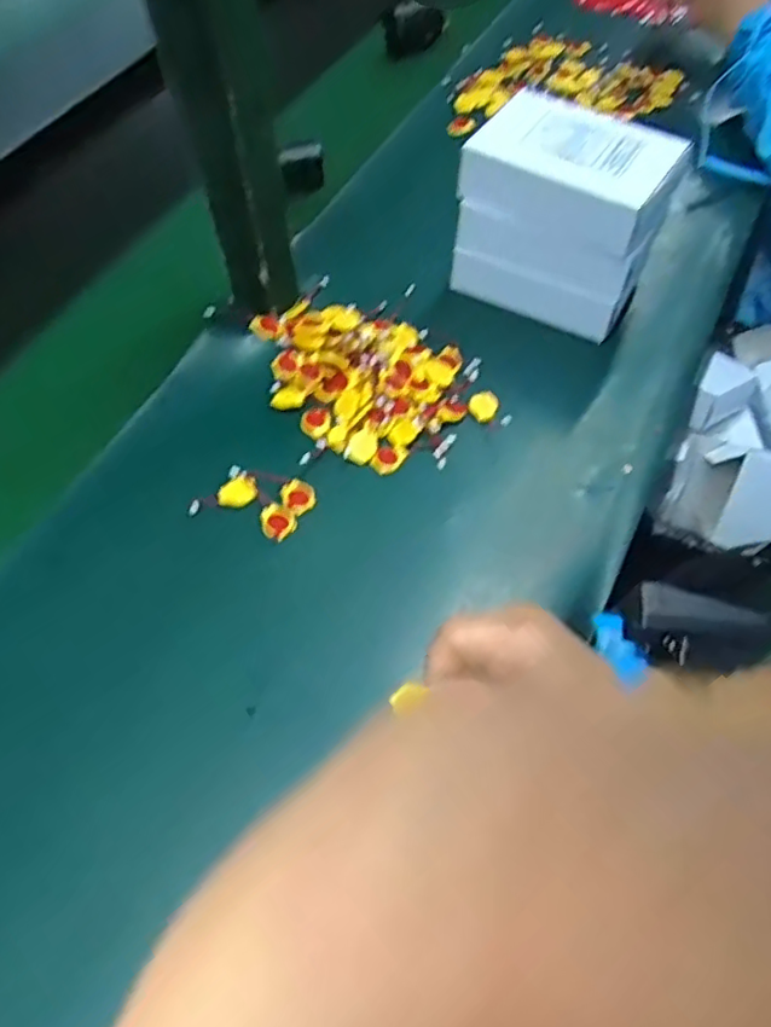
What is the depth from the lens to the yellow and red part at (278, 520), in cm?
48.9
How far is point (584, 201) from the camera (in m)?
0.516
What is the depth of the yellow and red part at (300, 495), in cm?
49.7
